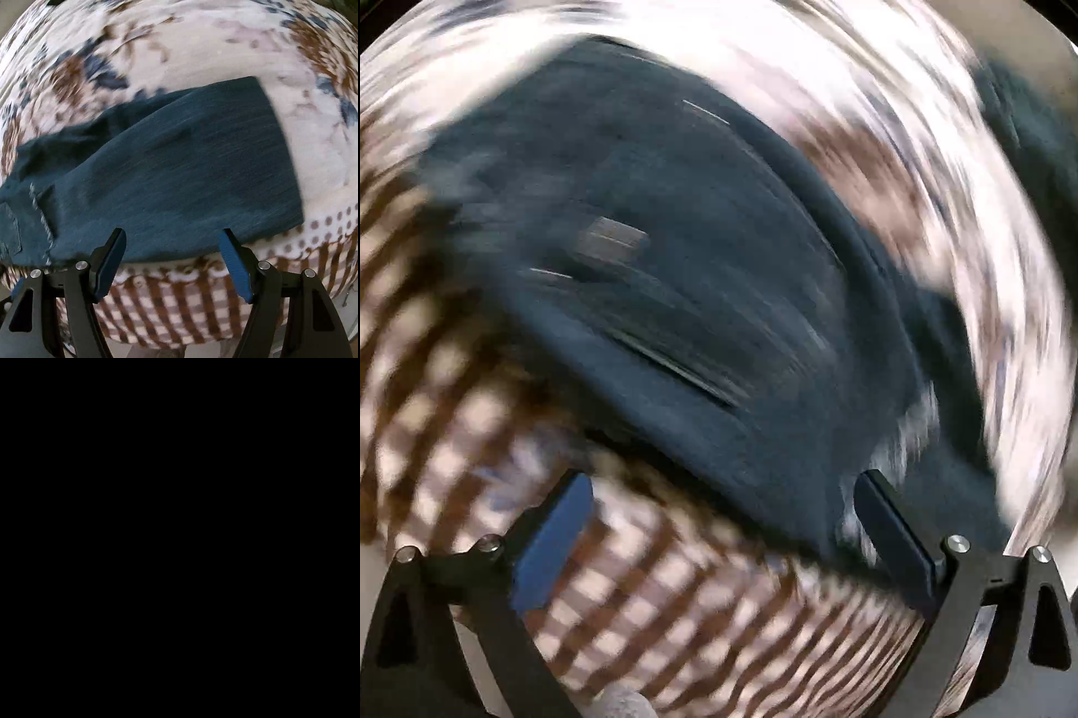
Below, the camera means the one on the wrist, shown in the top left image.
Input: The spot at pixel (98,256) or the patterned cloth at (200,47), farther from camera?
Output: patterned cloth at (200,47)
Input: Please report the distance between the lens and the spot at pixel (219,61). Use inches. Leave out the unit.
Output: 5.8
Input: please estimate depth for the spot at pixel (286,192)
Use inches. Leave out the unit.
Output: 5.2
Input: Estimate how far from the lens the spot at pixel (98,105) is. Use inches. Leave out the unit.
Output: 7.2
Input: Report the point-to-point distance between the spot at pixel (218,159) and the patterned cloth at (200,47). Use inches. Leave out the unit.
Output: 5.3
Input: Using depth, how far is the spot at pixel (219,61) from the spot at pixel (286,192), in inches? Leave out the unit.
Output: 5.9
